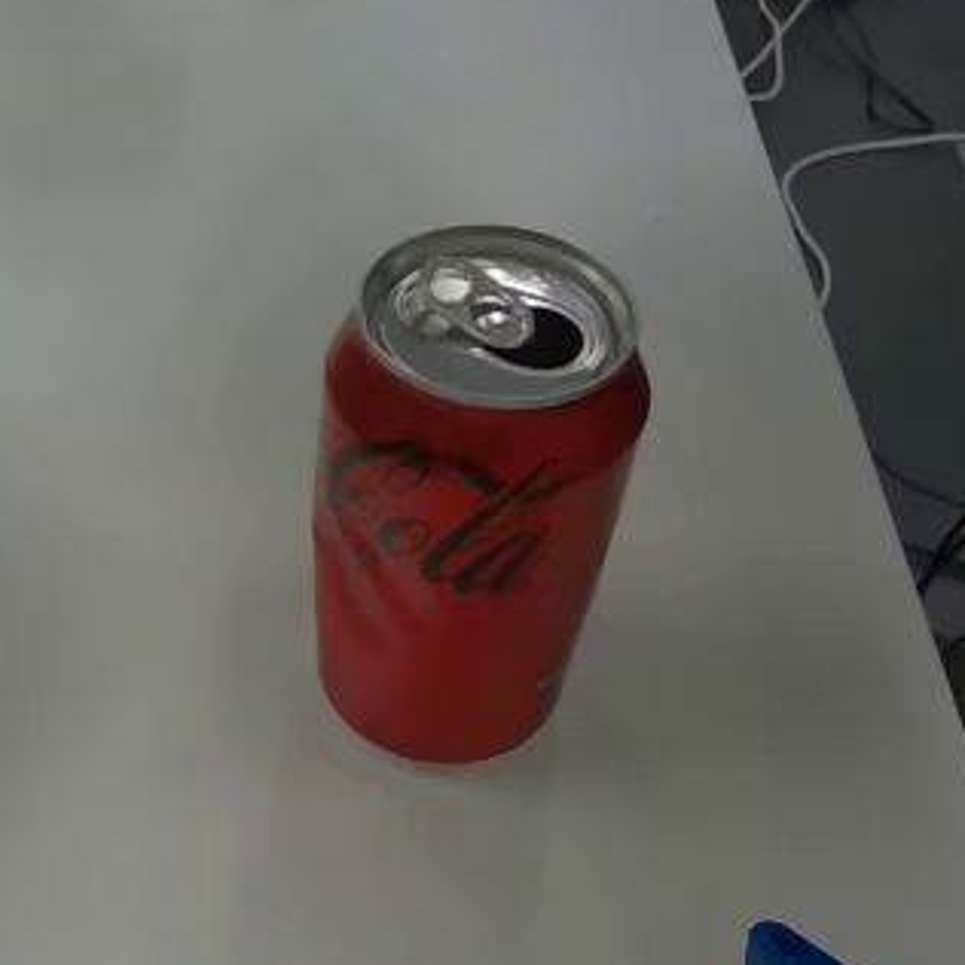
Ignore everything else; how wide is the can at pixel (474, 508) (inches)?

2.5

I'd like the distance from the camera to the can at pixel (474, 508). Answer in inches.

9.1

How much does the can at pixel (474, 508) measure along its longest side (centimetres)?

13.0

